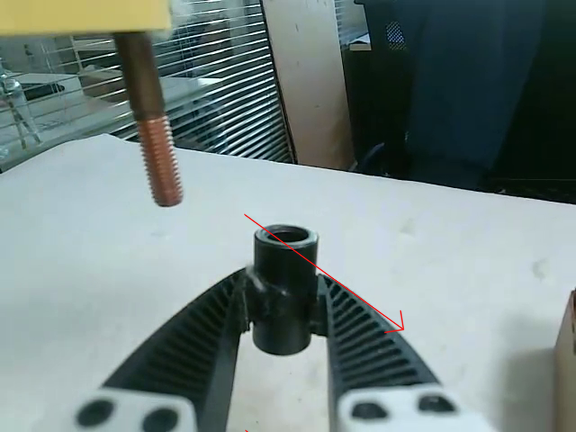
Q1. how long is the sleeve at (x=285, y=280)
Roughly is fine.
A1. about 43 millimeters

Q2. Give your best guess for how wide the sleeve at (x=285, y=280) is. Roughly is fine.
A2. about 23 millimeters

